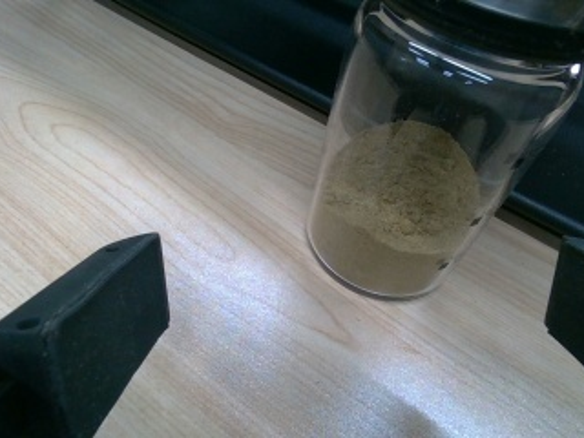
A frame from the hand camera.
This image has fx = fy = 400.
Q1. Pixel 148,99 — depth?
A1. around 0.242 metres

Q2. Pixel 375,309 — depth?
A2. around 0.163 metres

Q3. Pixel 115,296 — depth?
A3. around 0.076 metres

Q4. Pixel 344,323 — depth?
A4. around 0.158 metres

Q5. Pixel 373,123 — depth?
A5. around 0.118 metres

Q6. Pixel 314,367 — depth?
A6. around 0.145 metres

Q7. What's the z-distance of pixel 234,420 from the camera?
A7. around 0.131 metres

